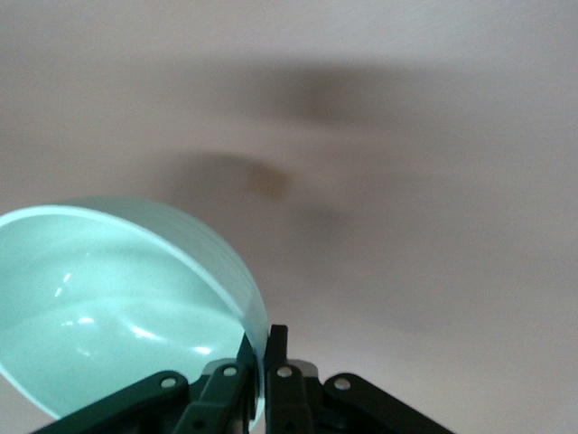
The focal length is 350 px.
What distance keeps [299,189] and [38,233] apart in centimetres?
15.6

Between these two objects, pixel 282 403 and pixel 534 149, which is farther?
pixel 534 149

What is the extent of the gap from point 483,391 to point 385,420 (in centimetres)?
27.6

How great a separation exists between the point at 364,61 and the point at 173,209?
0.467ft

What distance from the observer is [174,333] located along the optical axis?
7.55 inches

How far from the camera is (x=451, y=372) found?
0.994 feet

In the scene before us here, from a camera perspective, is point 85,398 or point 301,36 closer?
point 85,398

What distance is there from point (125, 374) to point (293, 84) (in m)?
0.192

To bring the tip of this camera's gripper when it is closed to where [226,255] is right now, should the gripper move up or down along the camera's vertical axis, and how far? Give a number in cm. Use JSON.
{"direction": "up", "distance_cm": 4.5}

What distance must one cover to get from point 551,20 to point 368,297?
20.9 centimetres

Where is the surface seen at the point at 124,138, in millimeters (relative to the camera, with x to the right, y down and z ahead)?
(-126, -60, 261)

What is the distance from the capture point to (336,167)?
23.9cm

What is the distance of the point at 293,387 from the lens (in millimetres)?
109

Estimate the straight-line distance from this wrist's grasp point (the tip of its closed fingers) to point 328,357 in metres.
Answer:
0.180

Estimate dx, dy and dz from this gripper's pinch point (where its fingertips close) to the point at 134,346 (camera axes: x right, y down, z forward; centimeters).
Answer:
(-7.4, 0.9, 2.3)

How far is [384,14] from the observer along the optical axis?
19.3 centimetres

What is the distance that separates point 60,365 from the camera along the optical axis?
167 millimetres

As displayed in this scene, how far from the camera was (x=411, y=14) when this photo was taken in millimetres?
191

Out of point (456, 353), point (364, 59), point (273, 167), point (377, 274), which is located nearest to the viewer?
point (364, 59)

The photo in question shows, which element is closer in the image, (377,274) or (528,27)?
(528,27)

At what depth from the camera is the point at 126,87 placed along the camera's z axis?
242mm

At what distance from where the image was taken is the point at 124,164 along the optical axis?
10.67 inches

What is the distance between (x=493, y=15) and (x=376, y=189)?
0.115m

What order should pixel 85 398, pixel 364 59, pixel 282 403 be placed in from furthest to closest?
pixel 364 59 > pixel 85 398 > pixel 282 403

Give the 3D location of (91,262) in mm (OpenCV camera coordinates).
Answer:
(-99, 22, 172)

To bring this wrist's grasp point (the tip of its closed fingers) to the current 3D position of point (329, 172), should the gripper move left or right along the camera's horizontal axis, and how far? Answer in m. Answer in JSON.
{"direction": "right", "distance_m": 0.037}

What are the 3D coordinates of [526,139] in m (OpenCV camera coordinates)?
(0.141, -0.047, 0.208)
